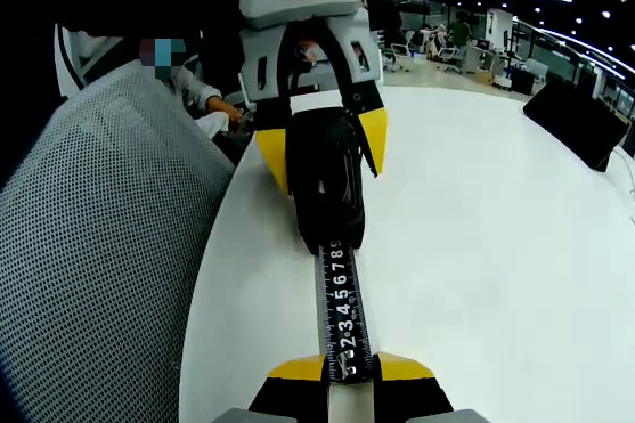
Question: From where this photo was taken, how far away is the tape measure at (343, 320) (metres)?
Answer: Roughly 0.130 m

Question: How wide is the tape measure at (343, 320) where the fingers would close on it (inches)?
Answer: Roughly 0.9 in

